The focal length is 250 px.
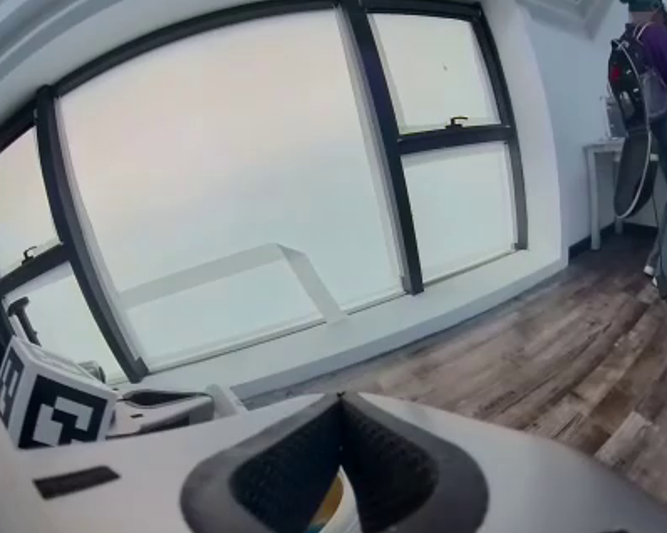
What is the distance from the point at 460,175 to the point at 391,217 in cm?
53.2

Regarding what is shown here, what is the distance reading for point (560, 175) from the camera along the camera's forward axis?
112.9 cm

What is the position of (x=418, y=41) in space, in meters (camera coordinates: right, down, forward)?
(0.475, -1.288, 1.112)

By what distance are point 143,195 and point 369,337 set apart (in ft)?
4.26

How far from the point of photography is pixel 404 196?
1.24 m

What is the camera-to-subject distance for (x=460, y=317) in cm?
115.1

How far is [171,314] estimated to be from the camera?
1215 mm

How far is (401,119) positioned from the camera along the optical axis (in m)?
1.21

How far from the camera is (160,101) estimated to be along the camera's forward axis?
3.181 ft

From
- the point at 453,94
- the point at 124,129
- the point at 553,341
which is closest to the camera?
the point at 553,341

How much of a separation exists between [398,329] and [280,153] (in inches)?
39.61

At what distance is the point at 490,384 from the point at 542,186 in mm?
1273

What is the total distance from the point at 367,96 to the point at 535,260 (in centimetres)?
139.5

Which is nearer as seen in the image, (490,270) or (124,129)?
(124,129)

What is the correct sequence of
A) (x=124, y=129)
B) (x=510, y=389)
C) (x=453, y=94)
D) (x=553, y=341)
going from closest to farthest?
(x=510, y=389) → (x=553, y=341) → (x=124, y=129) → (x=453, y=94)

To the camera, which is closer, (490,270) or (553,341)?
(553,341)

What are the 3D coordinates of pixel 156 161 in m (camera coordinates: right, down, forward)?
(-0.862, -0.511, 1.038)

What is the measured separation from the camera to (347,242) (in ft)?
4.36

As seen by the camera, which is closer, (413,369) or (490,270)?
(413,369)

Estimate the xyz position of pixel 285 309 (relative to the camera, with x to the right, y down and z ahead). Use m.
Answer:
(-0.259, 0.231, 1.338)

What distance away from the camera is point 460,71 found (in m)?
1.20

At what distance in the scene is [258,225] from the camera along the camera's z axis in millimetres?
1214

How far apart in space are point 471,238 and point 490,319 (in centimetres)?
59.3
